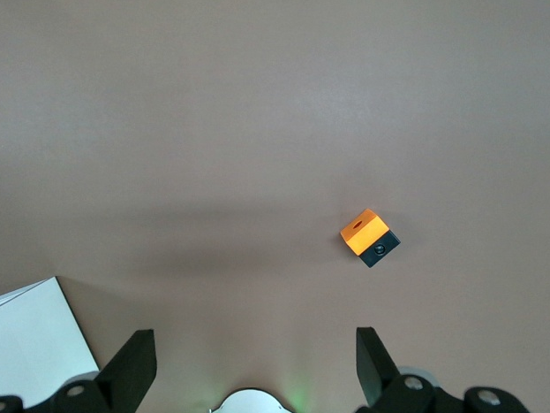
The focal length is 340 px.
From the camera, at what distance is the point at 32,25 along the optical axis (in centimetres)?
61.7

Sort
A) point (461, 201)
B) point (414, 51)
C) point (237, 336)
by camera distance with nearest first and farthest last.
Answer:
1. point (414, 51)
2. point (461, 201)
3. point (237, 336)

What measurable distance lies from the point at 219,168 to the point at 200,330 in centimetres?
33.8

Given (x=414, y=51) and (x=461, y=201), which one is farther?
(x=461, y=201)

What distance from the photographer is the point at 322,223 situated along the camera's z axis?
2.160 feet

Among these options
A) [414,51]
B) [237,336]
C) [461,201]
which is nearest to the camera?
[414,51]

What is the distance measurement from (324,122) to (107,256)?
0.502 m

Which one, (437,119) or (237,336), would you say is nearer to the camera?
(437,119)

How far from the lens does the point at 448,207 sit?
643 millimetres

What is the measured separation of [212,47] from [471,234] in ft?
1.963

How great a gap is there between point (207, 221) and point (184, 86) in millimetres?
255

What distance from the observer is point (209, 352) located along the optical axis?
71.7 cm

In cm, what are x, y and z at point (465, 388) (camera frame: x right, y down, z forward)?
(40.3, 38.5, 70.9)

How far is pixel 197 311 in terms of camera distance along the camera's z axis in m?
0.702

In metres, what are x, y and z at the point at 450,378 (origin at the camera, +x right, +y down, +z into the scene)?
(0.369, 0.360, 0.706)

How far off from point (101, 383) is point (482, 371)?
0.817 m

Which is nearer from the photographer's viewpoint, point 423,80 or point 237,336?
point 423,80

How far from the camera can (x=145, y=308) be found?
0.705 metres

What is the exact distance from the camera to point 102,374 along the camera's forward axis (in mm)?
115

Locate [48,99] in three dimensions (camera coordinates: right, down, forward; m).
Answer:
(-0.423, -0.200, 0.639)

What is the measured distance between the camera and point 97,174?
660 millimetres

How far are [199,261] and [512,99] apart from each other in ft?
2.152

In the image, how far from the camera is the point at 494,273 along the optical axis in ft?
2.171
